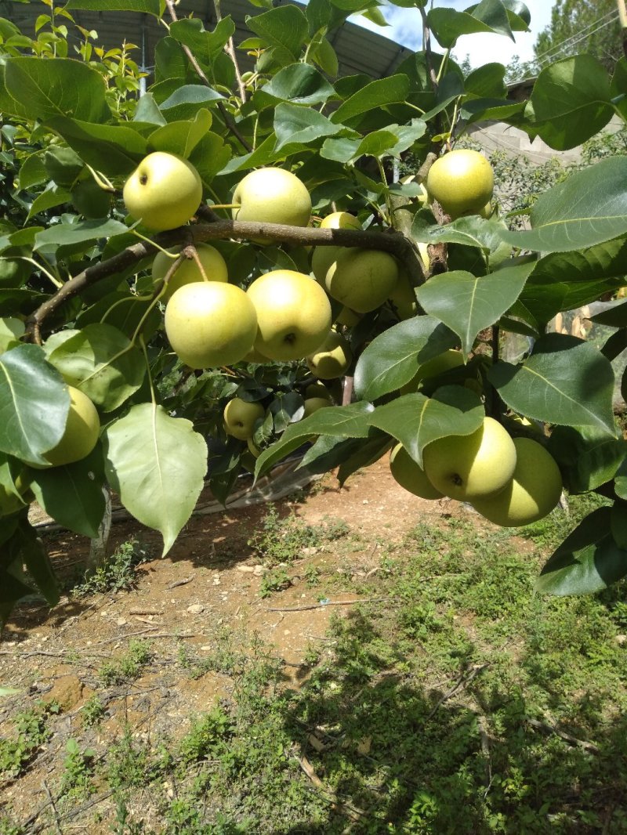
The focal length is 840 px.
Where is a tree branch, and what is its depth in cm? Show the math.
Pixel: (223, 234)
Opposite edges: (29, 317), (411, 240)
Size in the image = sqrt((411 - 29)**2 + (317 - 240)**2) = 390 px
Physical size ~ 31.1 cm
Distance = focal length * physical size / size in the image = 840 * 31.1 / 390 = 67.0 cm
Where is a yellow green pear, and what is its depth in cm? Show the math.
Pixel: (472, 462)
Opposite edges: (427, 476), (515, 448)
Size in the image = sqrt((515 - 427)**2 + (476 - 448)**2) = 92 px
Physical size ~ 7.0 cm
Distance = focal length * physical size / size in the image = 840 * 7.0 / 92 = 63.9 cm
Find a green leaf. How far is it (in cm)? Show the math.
Pixel: (155, 467)
Opposite edges: (139, 405), (171, 547)
Size in the image = sqrt((171 - 139)**2 + (547 - 405)**2) = 146 px
Physical size ~ 10.7 cm
Distance = focal length * physical size / size in the image = 840 * 10.7 / 146 = 61.6 cm
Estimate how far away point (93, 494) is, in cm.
63.3
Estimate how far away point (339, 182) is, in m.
0.784
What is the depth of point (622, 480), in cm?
64.3
